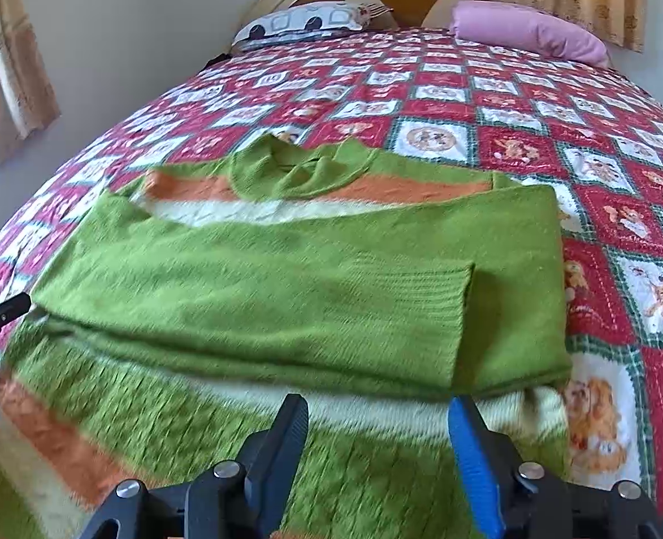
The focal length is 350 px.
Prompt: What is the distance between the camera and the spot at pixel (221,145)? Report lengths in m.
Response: 0.397 m

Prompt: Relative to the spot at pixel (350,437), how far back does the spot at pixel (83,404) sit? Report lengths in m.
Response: 0.038 m

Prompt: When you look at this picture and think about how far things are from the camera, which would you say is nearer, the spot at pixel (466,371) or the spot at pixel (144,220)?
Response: the spot at pixel (466,371)

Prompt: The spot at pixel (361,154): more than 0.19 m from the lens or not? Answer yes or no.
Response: yes

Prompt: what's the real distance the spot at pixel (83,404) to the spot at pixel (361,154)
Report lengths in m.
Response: 0.292 m

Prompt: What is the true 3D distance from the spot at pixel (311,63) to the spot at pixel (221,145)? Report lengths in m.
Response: 0.494 m

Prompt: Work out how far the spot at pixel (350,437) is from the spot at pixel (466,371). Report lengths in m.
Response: 0.053 m

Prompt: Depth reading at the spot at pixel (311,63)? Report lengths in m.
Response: 0.739 m

